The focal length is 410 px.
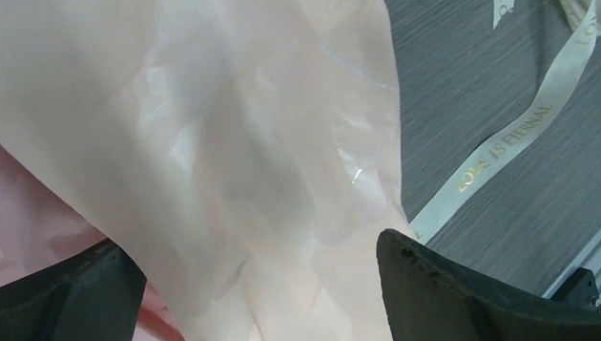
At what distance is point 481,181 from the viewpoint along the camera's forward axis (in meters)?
0.332

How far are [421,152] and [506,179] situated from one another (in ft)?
0.340

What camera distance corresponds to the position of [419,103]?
296 millimetres

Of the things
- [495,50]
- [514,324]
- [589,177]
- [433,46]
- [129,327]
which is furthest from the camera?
[589,177]

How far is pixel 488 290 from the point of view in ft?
0.292

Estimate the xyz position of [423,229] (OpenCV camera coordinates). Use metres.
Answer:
(0.089, 0.044, 0.309)

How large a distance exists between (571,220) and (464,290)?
40.1 centimetres

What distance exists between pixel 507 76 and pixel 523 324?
0.324m

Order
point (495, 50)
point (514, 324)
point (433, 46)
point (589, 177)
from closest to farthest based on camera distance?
1. point (514, 324)
2. point (433, 46)
3. point (495, 50)
4. point (589, 177)

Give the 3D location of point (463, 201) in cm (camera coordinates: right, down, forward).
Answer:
(12.5, 2.4, 32.8)

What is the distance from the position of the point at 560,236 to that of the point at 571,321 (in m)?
0.406

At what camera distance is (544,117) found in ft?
1.143

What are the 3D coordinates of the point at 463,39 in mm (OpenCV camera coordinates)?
(118, -95, 313)

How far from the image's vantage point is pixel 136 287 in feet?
0.428

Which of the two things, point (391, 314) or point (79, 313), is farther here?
point (391, 314)

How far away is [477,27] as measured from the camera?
0.320 meters

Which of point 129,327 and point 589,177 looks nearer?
point 129,327

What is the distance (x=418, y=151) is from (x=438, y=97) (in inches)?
1.65

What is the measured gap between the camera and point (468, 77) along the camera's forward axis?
1.051 feet

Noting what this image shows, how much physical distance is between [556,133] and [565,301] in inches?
6.39

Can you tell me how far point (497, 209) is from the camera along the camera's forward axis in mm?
354

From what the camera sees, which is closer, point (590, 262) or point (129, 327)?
point (129, 327)

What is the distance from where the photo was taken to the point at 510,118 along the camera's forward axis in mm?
352
